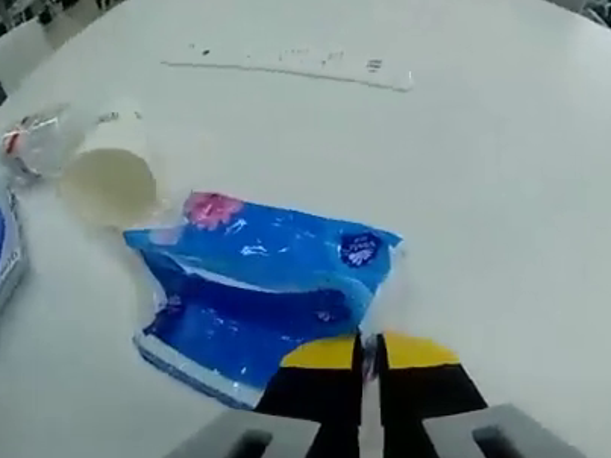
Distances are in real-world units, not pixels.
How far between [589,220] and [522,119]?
11.5 centimetres

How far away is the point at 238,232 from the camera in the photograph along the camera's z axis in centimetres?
17.0

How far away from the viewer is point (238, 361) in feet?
0.469

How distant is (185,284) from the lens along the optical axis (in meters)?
0.154

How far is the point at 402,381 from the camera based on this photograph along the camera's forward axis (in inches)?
3.25

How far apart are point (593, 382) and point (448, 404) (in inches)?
5.46

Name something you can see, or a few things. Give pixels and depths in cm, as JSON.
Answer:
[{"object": "paper cup", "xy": [108, 166], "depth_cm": 16.7}, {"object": "blue wipes packet", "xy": [256, 294], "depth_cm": 14.1}]

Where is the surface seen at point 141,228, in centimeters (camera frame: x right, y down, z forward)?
(-11.3, 0.2, 20.0)

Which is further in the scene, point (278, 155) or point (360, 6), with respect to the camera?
point (360, 6)

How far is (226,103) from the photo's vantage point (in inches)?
10.29

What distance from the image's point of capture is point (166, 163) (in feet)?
0.751

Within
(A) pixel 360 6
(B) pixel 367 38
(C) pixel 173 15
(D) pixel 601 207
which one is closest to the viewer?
(D) pixel 601 207

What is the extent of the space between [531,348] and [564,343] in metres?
0.024

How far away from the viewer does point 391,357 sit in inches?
3.76

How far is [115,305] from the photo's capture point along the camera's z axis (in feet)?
0.562

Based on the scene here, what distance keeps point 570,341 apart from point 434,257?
101mm

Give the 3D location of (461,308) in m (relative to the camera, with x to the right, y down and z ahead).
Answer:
(0.081, 0.044, 0.152)

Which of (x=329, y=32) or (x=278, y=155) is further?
(x=329, y=32)
